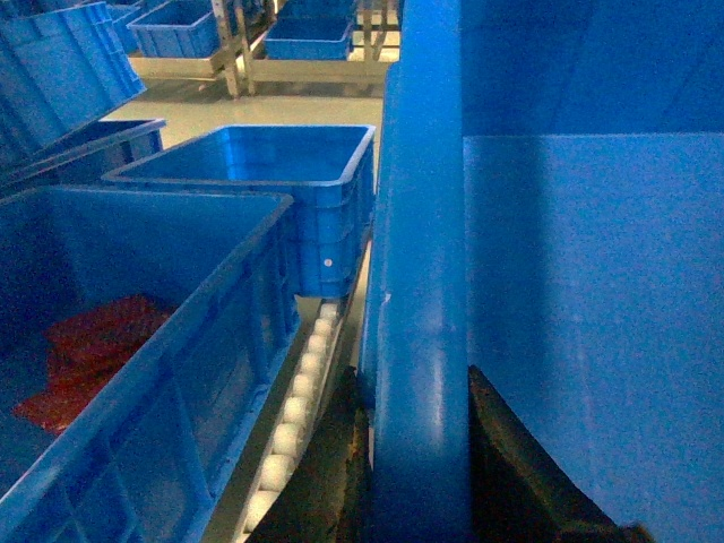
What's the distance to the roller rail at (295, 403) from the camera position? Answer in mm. About 458 mm.
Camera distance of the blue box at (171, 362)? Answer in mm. About 277 mm.
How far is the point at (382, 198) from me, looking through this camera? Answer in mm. About 96 mm.
